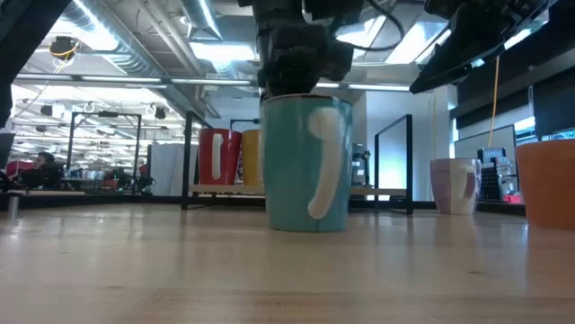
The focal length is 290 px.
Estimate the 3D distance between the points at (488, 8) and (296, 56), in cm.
20.2
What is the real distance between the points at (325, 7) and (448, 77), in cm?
18.0
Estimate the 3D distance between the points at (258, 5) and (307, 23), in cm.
11.4
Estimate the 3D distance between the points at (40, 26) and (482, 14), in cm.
53.7
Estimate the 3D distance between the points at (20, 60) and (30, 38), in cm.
3.4
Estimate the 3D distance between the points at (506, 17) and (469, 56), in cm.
4.5
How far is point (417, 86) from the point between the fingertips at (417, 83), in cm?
2.1
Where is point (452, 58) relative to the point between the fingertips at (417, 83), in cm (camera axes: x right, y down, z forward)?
2.3, -1.8, -3.5
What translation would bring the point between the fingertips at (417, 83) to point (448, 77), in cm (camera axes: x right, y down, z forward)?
4.8, -1.2, 1.8
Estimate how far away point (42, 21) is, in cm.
38.9
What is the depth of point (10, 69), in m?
0.387
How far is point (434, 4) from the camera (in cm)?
37.4
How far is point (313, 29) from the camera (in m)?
0.264
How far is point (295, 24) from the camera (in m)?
0.263
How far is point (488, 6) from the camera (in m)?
0.299
